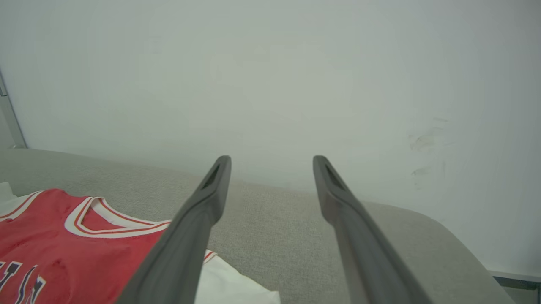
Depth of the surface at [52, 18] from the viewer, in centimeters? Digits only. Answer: 56
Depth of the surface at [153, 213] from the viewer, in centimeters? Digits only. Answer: 32
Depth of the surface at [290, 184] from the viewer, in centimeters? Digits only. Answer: 62
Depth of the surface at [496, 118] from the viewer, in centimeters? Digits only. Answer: 47
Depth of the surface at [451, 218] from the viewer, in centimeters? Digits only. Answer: 58
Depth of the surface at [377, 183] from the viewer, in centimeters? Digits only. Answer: 58
